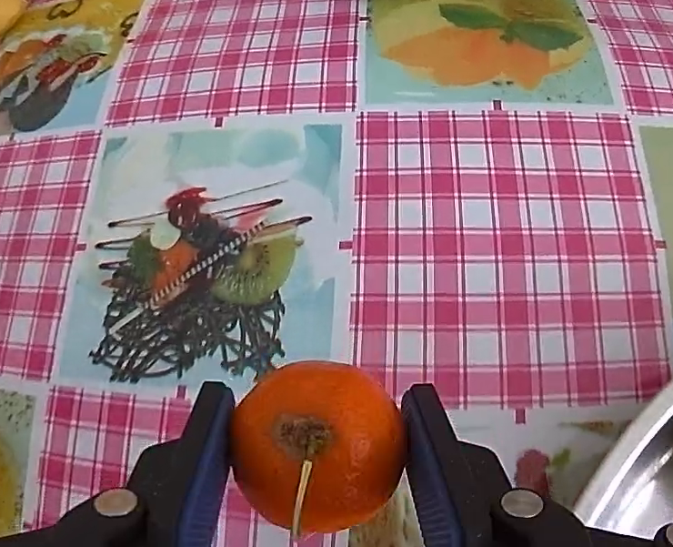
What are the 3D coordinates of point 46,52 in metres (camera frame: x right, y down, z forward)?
(-0.174, -0.132, 0.285)

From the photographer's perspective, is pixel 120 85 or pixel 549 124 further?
pixel 120 85

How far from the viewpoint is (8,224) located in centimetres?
24.0

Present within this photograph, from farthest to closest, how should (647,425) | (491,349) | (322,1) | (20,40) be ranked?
1. (20,40)
2. (322,1)
3. (491,349)
4. (647,425)

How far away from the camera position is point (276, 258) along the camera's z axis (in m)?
0.216

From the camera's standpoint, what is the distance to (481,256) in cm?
20.6

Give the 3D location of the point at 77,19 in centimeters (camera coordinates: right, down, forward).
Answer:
(-16.0, -15.7, 29.5)

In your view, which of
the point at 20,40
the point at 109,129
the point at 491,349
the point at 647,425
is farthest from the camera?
the point at 20,40

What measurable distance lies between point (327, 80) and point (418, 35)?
51 mm

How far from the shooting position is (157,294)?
217 mm

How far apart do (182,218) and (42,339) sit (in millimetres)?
81

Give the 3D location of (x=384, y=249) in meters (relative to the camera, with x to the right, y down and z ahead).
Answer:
(0.018, -0.009, 0.212)

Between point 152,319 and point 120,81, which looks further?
point 120,81

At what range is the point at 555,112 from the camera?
0.734ft

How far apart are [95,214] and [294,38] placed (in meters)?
0.127

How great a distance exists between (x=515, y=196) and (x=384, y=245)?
56 millimetres

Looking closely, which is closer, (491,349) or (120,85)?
(491,349)

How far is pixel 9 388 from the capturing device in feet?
0.685

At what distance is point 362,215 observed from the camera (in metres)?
0.218

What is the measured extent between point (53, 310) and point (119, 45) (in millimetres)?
153

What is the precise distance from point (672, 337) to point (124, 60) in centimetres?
29.0

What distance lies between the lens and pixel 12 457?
0.197m

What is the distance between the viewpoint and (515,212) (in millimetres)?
210
